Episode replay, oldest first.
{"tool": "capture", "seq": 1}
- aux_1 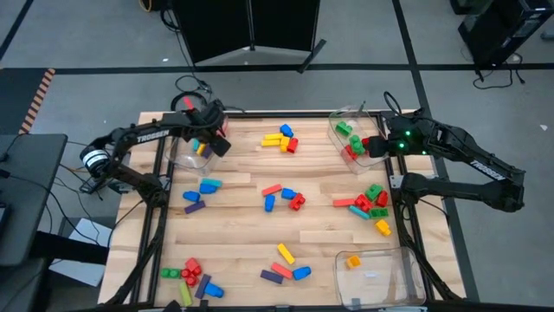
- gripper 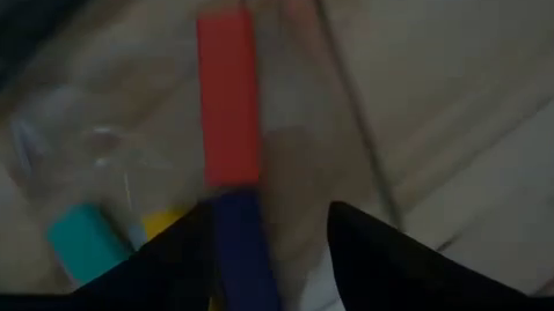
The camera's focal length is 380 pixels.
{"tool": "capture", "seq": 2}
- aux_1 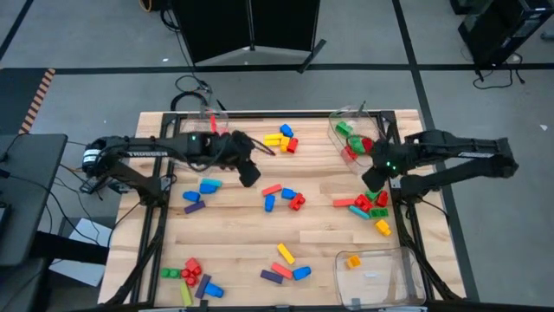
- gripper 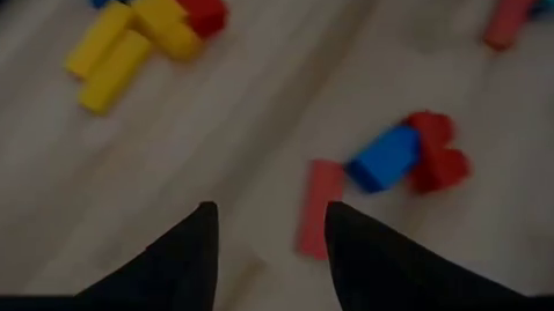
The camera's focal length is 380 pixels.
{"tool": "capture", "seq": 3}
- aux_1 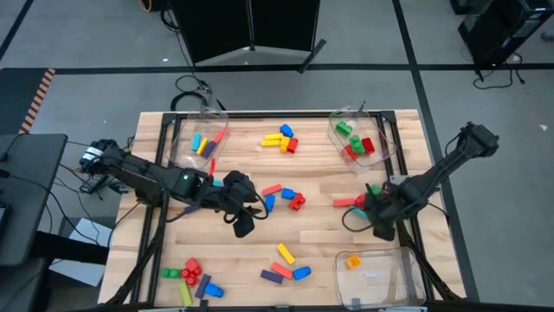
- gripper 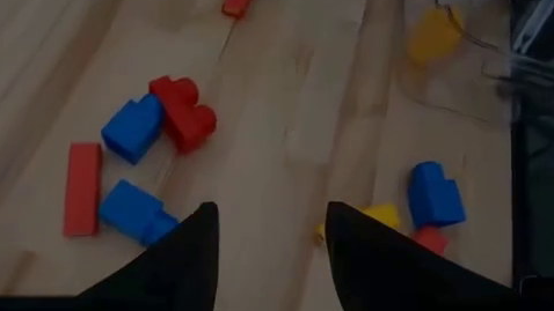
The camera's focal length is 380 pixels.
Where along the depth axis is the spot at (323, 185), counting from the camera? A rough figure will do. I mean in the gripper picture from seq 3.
The camera sees the spot at (323, 185) at a depth of 14 inches.

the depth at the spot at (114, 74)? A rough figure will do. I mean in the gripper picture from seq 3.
The spot at (114, 74) lies at roughly 14 inches from the camera.

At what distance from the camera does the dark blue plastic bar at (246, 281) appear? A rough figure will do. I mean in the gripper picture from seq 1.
Relative to the camera, the dark blue plastic bar at (246, 281) sits at a depth of 6 inches.

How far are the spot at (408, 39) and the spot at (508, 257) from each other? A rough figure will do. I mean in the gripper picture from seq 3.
The distance separating the spot at (408, 39) and the spot at (508, 257) is roughly 10 inches.

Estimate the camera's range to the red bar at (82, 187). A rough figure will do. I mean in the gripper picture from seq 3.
The range from the camera to the red bar at (82, 187) is 11 inches.

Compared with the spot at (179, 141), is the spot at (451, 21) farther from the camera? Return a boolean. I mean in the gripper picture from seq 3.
True

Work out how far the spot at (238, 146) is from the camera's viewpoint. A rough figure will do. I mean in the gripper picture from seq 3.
The estimated depth of the spot at (238, 146) from the camera is 14 inches.

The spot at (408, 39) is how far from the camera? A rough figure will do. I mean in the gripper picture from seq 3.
The spot at (408, 39) appears at a camera distance of 18 inches.

